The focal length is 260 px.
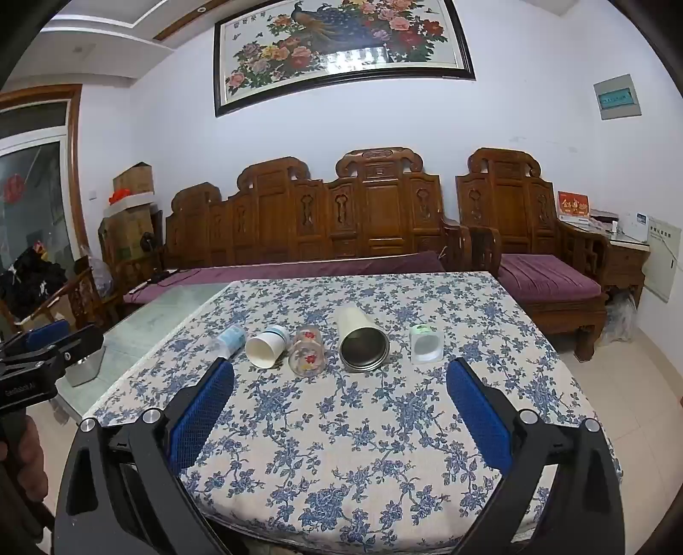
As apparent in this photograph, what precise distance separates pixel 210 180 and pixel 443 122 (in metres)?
1.68

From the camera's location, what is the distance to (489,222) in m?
1.36

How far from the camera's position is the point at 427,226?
144.2cm

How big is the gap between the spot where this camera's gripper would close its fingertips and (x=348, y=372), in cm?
35.9

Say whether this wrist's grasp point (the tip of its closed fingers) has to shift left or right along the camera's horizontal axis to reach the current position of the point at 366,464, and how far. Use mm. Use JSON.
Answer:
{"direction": "right", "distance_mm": 33}

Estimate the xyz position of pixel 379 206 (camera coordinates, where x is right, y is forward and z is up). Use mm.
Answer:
(234, 1489, 480)

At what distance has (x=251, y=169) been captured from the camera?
159.8 cm

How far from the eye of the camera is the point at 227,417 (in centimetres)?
37.4

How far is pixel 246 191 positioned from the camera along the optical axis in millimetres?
1650

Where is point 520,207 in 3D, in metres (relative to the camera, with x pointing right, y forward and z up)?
(1.104, 1.282, 0.494)

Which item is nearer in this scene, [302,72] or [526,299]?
[526,299]

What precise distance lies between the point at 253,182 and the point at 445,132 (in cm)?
129.4

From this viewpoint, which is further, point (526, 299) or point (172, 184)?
point (172, 184)

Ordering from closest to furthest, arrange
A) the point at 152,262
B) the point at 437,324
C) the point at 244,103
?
the point at 437,324 → the point at 244,103 → the point at 152,262

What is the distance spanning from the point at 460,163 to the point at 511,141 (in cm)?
41.4

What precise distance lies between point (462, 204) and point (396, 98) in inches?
30.46

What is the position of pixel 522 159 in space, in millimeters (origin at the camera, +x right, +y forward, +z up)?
(1140, 1202, 798)

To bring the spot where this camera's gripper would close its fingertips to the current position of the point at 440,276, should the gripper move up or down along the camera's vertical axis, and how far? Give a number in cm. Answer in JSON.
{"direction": "up", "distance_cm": 7.4}

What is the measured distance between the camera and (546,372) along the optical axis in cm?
35.9

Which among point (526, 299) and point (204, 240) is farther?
point (204, 240)

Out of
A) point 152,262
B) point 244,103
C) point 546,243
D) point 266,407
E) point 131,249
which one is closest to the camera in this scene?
point 266,407

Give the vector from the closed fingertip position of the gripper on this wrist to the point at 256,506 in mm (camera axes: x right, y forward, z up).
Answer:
(-104, 98, -232)

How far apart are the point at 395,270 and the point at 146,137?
251.3 centimetres

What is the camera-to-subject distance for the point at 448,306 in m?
0.65

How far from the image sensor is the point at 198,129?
5.151 feet

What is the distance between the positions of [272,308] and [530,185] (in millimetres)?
1623

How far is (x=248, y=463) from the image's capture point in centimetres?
29.0
